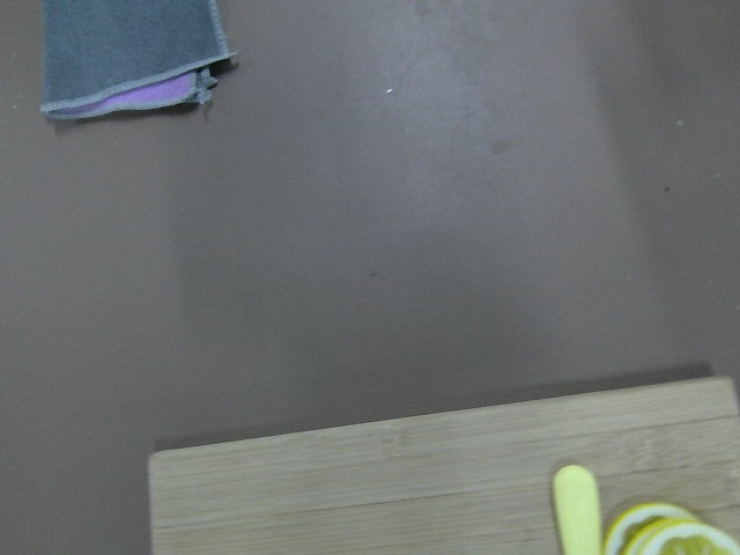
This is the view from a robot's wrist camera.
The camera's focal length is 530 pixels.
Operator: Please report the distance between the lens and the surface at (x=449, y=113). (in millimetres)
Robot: 350 millimetres.
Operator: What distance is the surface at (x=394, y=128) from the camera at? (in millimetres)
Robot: The surface at (x=394, y=128) sits about 352 millimetres away.
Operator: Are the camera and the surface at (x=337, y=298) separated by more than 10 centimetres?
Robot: yes
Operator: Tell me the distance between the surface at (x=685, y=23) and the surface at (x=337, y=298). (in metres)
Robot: I'd say 0.286 metres.
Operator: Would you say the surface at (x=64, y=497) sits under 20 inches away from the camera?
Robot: yes
